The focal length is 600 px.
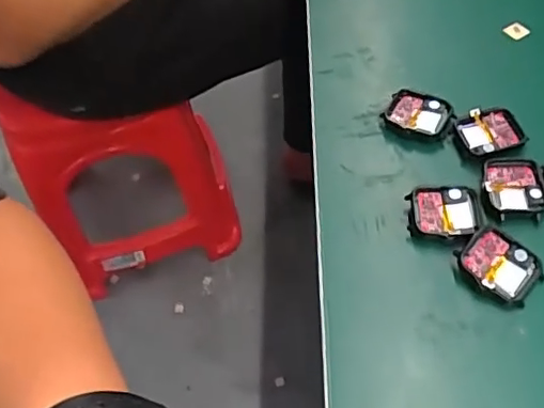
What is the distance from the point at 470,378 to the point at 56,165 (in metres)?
0.776

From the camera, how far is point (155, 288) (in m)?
1.190

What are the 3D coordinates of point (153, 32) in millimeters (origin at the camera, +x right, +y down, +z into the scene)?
(-132, -192, 683)

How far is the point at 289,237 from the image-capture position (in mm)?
1229

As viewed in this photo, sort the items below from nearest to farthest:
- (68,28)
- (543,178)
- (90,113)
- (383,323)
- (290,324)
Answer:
1. (383,323)
2. (543,178)
3. (68,28)
4. (90,113)
5. (290,324)

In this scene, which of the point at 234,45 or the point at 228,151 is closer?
the point at 234,45

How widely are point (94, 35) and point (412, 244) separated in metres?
0.463

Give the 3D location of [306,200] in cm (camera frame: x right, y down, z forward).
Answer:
(7.1, -0.8, 123.4)

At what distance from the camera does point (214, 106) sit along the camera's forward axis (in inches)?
46.66

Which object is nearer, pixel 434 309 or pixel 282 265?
pixel 434 309

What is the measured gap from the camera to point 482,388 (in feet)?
1.045

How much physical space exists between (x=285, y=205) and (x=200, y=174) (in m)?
0.221

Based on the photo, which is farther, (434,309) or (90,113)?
(90,113)

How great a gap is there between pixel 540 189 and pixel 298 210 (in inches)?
34.03

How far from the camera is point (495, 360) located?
32.5 cm

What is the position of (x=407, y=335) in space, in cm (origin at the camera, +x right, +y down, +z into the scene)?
(7.7, 7.5, 33.5)

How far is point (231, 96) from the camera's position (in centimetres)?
120.3

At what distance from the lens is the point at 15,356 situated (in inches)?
11.55

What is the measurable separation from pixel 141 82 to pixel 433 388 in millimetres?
555

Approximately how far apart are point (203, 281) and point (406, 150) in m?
0.837

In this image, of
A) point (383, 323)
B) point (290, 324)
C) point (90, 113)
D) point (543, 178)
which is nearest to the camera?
point (383, 323)

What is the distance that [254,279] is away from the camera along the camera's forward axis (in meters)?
1.215

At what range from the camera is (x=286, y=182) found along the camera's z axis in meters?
1.250
